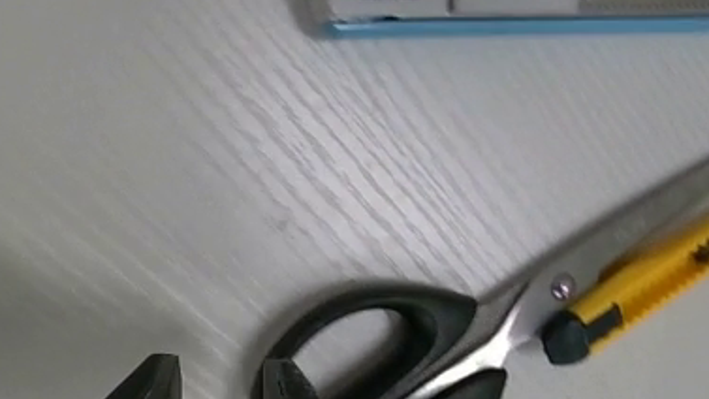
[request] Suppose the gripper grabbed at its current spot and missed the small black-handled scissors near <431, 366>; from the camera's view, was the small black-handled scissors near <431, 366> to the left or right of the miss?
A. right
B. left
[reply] A
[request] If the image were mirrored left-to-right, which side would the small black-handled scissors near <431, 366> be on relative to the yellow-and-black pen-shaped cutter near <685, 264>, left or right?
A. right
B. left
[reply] A
